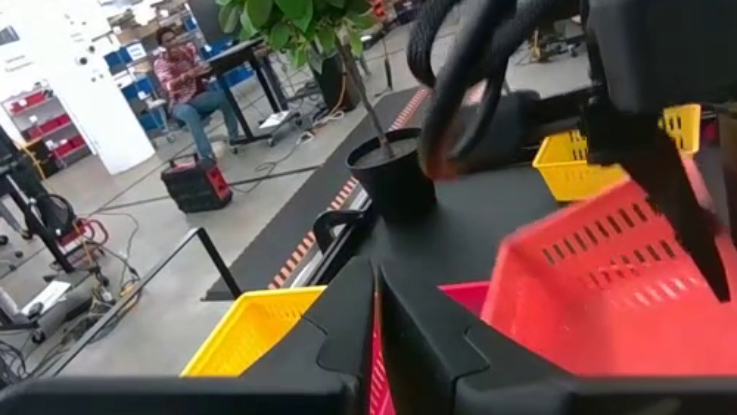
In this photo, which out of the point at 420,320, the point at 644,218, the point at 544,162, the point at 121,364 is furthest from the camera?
the point at 121,364

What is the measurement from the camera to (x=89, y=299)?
2968mm

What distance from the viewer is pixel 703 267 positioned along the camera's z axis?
0.199m

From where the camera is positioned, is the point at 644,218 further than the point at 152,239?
No

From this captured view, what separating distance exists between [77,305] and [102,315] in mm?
272

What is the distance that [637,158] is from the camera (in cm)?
18.8

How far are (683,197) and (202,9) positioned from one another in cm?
458.6

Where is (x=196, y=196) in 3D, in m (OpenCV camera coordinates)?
(-1.314, -0.085, 3.549)

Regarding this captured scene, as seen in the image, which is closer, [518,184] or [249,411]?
[249,411]

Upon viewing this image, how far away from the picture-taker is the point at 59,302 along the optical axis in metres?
2.883

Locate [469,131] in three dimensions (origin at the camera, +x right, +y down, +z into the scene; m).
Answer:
(0.041, -0.031, 0.198)

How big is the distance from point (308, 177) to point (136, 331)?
60.40 inches

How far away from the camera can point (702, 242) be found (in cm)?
19.5

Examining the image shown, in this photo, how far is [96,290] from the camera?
9.896 feet

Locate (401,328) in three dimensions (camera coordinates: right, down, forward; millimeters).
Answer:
(5, 20, 81)

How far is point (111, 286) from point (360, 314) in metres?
3.499

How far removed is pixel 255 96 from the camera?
16.989 feet

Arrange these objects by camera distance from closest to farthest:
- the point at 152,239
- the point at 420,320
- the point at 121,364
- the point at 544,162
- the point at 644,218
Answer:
the point at 420,320 → the point at 644,218 → the point at 544,162 → the point at 121,364 → the point at 152,239

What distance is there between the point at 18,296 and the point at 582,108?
395.6cm

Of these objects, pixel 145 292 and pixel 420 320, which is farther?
pixel 145 292

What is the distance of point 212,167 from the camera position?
344.8 cm

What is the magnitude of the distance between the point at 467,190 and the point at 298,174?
295.6cm

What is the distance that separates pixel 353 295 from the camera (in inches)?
3.30
